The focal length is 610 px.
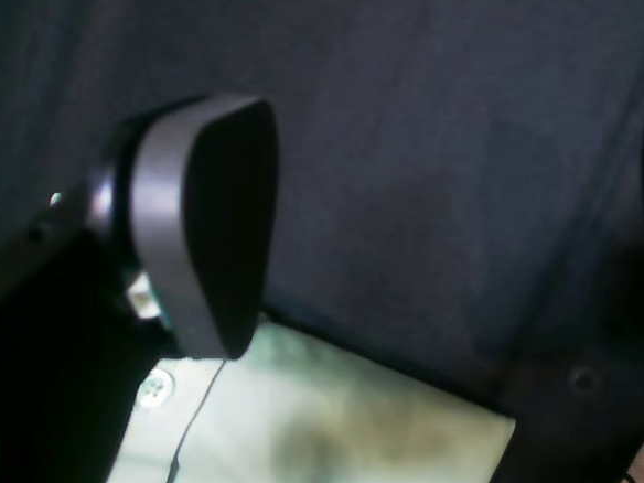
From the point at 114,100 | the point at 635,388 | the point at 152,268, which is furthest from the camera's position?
the point at 114,100

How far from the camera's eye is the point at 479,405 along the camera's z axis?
244mm

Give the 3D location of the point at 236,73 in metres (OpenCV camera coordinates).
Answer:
(-0.036, -0.073, 0.271)

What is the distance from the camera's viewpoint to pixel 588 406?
0.226 meters

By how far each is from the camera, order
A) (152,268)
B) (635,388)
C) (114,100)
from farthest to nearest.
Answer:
(114,100) → (635,388) → (152,268)

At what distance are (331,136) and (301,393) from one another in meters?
0.110

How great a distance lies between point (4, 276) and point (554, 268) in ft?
0.649

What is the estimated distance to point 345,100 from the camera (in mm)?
253

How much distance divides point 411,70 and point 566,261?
0.099 metres

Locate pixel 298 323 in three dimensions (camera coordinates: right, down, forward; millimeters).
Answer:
(-8, 35, 273)

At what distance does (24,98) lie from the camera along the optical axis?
320 mm

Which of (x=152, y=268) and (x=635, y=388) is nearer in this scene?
(x=152, y=268)

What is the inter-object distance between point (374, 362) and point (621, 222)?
0.384 feet

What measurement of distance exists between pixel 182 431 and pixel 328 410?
0.222 feet

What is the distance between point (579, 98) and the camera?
0.214 meters

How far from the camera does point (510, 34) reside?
0.222 m

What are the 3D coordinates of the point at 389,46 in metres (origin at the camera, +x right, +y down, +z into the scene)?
(0.028, -0.080, 0.243)

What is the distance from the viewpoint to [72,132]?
31.1 centimetres

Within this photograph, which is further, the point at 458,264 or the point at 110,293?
the point at 458,264

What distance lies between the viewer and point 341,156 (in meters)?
0.257

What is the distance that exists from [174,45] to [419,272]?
0.487 feet

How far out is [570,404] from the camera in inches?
9.00
